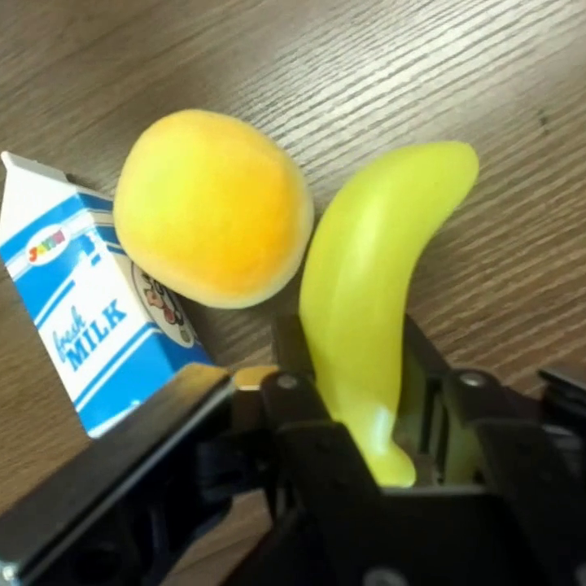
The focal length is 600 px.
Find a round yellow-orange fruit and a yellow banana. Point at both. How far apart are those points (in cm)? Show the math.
Round yellow-orange fruit: pixel (214, 204), depth ≈ 17.6 cm
Yellow banana: pixel (395, 202), depth ≈ 15.7 cm
Gap in the image plane ≈ 4.9 cm
Depth gap = 17.6 - 15.7 = 1.9 cm
Distance = √(gap in the image plane² + depth gap²) = √(4.9² + 1.9²) = 5.3 cm
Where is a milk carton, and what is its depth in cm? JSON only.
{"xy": [120, 340], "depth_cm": 19.9}
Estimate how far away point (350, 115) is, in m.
0.228
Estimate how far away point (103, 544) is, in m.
0.085
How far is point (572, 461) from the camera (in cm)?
11.6
